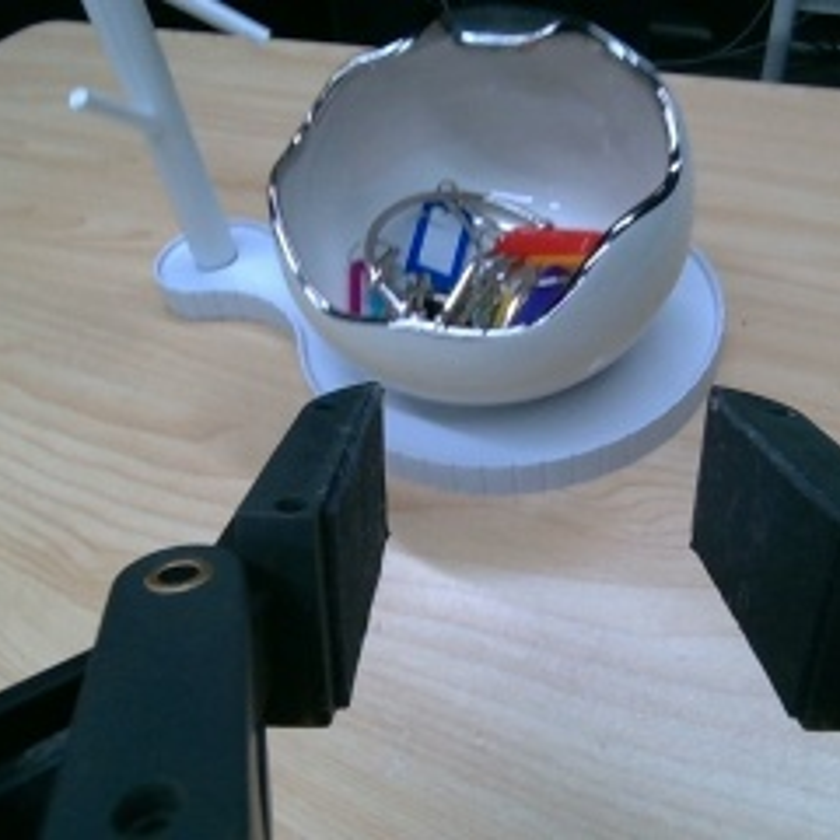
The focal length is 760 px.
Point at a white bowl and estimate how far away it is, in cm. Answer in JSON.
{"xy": [516, 113], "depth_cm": 28.7}
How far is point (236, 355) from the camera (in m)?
0.326
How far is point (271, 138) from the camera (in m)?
0.459
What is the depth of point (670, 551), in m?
0.238
